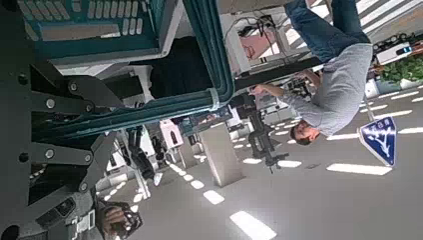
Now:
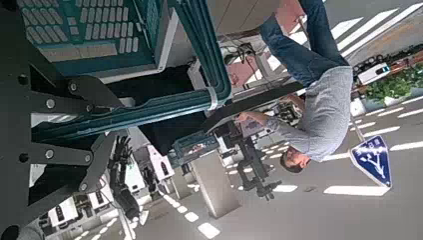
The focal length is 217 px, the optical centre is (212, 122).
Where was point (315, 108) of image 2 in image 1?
[331, 84]
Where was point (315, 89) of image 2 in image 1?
[334, 65]
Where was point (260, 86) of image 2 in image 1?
[276, 61]
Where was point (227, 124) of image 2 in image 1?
[242, 96]
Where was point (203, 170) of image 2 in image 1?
[210, 141]
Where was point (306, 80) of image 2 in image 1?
[326, 56]
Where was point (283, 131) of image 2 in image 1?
[297, 105]
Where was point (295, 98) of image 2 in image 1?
[311, 74]
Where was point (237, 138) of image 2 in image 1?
[251, 110]
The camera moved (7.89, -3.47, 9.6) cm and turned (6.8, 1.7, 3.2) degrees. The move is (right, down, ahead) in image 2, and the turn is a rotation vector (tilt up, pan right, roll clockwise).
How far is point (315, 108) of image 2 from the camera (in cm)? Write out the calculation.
Match in image 1: (331, 84)
Lens distortion: small
With the camera's turn undone = (331, 84) rotated by (-6.8, -1.7, -3.2) degrees = (320, 104)
Shift in x = 320 − 315 = 5 px, too small to triangulate
Depth ≈ 149.2 cm
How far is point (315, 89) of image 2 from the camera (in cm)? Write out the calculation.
Match in image 1: (334, 65)
Lens distortion: small
With the camera's turn undone = (334, 65) rotated by (-6.8, -1.7, -3.2) degrees = (320, 86)
Shift in x = 320 − 315 = 5 px, too small to triangulate
Depth ≈ 148.7 cm
